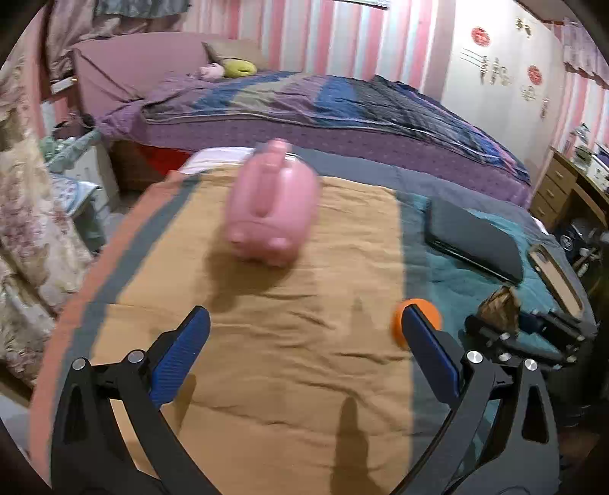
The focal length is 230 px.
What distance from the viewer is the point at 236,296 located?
16.5cm

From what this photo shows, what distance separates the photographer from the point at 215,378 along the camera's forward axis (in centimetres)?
11.9

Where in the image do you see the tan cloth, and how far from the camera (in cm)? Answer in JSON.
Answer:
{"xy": [286, 342], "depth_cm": 14.4}

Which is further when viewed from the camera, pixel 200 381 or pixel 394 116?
pixel 394 116

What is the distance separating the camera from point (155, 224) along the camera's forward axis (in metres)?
0.207

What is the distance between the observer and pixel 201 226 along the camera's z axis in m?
0.212

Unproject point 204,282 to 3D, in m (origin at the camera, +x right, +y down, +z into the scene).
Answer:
(-0.076, 0.031, 0.169)

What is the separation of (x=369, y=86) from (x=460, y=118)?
669mm

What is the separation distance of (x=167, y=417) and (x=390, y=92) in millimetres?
1703

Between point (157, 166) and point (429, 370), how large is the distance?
1158 mm

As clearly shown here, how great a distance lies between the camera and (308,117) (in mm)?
680

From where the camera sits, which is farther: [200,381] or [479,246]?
[479,246]

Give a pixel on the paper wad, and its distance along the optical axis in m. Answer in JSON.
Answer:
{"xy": [500, 302], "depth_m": 0.135}

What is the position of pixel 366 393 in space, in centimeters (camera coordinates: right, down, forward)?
(4.0, 9.5, 12.3)

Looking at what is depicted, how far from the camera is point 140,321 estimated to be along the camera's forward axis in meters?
0.133

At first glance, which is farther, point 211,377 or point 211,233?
point 211,233

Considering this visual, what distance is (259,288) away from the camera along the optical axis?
173mm

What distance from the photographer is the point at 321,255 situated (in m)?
0.203

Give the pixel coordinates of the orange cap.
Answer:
(430,311)

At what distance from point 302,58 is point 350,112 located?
2031 millimetres
